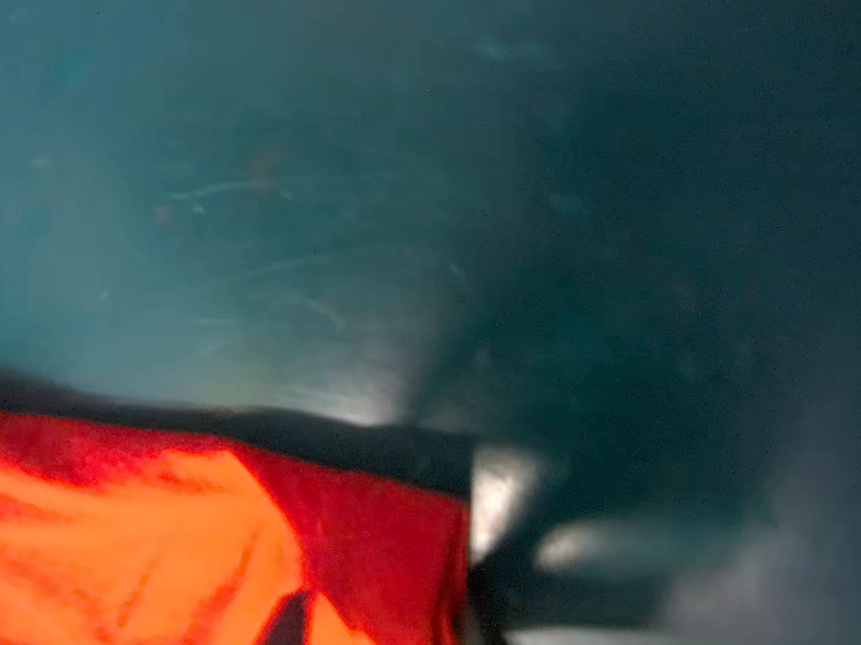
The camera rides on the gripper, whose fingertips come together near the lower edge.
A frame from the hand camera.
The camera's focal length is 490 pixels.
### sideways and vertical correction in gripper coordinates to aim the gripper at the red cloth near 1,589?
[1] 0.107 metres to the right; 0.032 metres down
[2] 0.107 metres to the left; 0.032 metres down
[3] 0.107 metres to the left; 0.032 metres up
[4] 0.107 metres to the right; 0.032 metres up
2

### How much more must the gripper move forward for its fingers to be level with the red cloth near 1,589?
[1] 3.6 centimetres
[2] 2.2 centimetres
1

